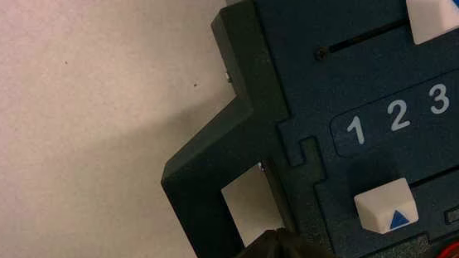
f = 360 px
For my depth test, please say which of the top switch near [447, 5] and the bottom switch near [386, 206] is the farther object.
The bottom switch.
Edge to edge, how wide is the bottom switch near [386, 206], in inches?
0.7 in.
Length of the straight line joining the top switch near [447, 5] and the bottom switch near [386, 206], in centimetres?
6.1 cm.
